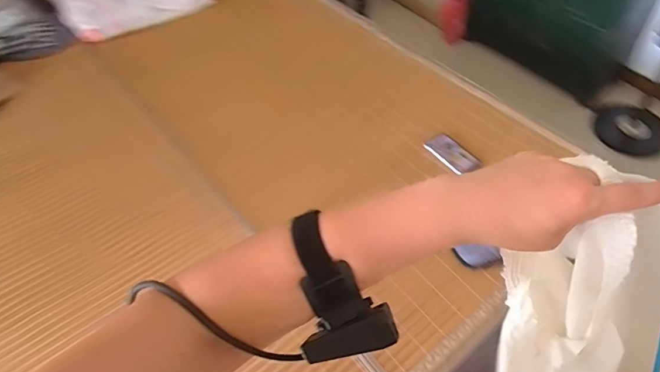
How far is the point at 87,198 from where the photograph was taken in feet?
4.31

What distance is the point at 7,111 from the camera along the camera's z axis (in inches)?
55.06

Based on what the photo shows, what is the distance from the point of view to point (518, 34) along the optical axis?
209.6 cm

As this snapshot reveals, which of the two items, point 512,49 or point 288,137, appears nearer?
point 288,137

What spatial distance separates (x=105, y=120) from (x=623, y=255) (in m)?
1.61

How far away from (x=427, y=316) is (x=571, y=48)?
63.23 inches

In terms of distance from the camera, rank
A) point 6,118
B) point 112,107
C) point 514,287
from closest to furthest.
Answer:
point 514,287 < point 6,118 < point 112,107

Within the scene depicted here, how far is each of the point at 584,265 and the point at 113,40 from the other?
1659mm

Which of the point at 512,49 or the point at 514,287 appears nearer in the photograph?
the point at 514,287

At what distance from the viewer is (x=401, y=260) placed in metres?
0.31

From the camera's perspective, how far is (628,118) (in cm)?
182.6

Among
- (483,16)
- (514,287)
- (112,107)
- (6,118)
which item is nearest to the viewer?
(514,287)

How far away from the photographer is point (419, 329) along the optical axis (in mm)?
933

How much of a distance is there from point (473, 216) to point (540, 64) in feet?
7.00

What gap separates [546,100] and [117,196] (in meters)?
1.94

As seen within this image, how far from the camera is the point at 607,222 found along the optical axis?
0.32 metres

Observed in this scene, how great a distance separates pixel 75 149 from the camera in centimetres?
150.8

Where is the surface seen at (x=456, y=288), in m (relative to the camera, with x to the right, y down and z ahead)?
(0.284, 0.228, 0.964)

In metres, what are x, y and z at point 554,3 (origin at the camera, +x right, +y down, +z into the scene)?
(0.982, -0.793, 1.842)

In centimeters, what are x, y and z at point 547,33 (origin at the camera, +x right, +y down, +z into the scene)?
(101.9, -71.2, 197.6)

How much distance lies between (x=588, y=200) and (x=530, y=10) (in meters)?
2.00

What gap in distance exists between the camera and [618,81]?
6.066ft

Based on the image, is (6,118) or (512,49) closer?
(6,118)
